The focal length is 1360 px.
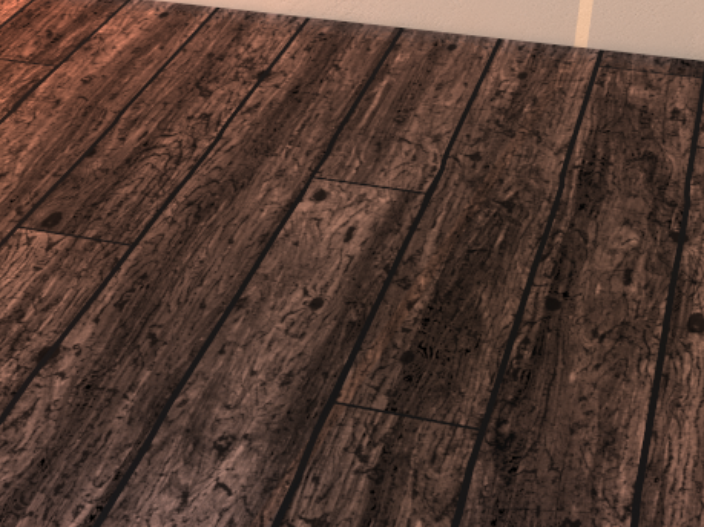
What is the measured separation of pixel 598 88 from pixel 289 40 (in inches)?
26.0

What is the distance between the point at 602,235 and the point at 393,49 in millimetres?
789

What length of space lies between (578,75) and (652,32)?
0.19 m

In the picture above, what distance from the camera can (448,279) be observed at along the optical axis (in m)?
2.15

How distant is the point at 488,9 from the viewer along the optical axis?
2.87 m

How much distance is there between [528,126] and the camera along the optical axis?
2573 mm

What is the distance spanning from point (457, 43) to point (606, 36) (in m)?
0.31

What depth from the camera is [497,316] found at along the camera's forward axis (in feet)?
6.79

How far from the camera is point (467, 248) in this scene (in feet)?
7.29

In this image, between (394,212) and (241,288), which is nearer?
(241,288)

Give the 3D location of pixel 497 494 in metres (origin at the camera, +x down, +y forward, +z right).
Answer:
(0.29, 1.76, 0.19)

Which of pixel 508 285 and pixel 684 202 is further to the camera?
pixel 684 202

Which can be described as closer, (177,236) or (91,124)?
(177,236)

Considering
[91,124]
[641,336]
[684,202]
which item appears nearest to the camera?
[641,336]

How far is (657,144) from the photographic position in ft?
8.26

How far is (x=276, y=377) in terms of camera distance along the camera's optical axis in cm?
194

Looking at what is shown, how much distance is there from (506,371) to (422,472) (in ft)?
0.81

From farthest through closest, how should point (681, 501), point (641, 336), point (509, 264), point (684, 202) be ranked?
point (684, 202) > point (509, 264) > point (641, 336) > point (681, 501)

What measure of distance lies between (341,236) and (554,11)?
2.88 feet

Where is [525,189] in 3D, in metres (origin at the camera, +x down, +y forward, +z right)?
(-0.13, 2.38, 0.30)

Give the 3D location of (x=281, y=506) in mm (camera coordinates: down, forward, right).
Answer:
(309, 1731, -90)

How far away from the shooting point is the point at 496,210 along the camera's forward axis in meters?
2.32

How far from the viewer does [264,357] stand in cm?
198
